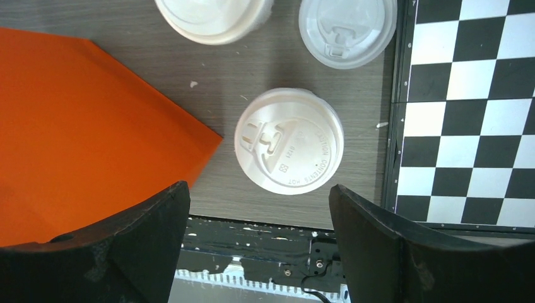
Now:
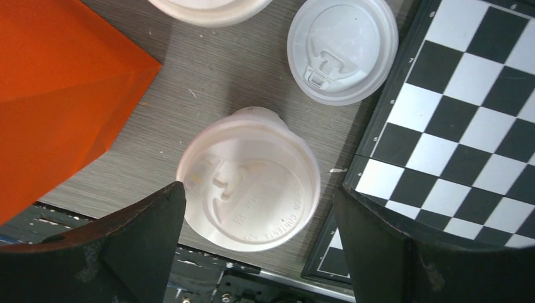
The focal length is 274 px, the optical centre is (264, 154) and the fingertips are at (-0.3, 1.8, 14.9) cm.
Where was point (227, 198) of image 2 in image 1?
[272, 152]
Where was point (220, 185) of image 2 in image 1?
[265, 143]
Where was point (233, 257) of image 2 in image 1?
[315, 226]
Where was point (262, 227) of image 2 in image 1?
[302, 173]
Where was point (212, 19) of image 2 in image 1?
[236, 33]
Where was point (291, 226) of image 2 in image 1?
[324, 169]
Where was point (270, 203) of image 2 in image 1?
[305, 152]
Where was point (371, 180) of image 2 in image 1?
[416, 121]
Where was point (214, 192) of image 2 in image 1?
[262, 149]
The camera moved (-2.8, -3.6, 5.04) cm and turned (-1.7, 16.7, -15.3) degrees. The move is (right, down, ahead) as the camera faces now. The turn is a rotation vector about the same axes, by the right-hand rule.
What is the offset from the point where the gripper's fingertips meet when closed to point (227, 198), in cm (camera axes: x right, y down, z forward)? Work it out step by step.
Match in image 1: (272, 152)
Lens distortion: small
Without the rotation = (272, 152) rotated by (1.7, -16.7, 15.3) degrees = (193, 135)
Shift in y = 135 - 198 = -63 px
Pixels from centre = 135 - 154 = -19 px
Depth = (focal length × move down - pixels from centre × move ahead) / shift = (274 × (-3.6) - (-19) × 5.04) / (-63) = (-986.4 - (-95.76)) / (-63) = -890.64 / (-63) = 14.1 cm
Right of the camera = (x - centre x) × depth / focal length = (227 - 264) × 14.1 / 274 = -1.9 cm
Down from the camera = (y - centre y) × depth / focal length = (198 - 154) × 14.1 / 274 = 2.3 cm
Offset = (right, down, depth) - fingertips = (-1.9, 2.3, 14.1) - (-0.3, 1.8, 14.9) = (-1.6, 0.5, -0.8) cm
Would closing now pinch that exact spot? yes
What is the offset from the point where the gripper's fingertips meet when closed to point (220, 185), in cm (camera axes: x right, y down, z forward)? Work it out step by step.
Match in image 1: (265, 143)
Lens distortion: small
Without the rotation = (265, 143) rotated by (1.7, -16.7, 15.3) degrees = (188, 124)
Shift in y = 124 - 185 = -61 px
Pixels from centre = 124 - 154 = -30 px
Depth = (focal length × move down - pixels from centre × move ahead) / shift = (274 × (-3.6) - (-30) × 5.04) / (-61) = (-986.4 - (-151.2)) / (-61) = -835.2 / (-61) = 13.7 cm
Right of the camera = (x - centre x) × depth / focal length = (220 - 264) × 13.7 / 274 = -2.2 cm
Down from the camera = (y - centre y) × depth / focal length = (185 - 154) × 13.7 / 274 = 1.6 cm
Offset = (right, down, depth) - fingertips = (-2.2, 1.6, 13.7) - (-0.3, 1.8, 14.9) = (-1.9, -0.2, -1.2) cm
Would closing now pinch that exact spot? maybe
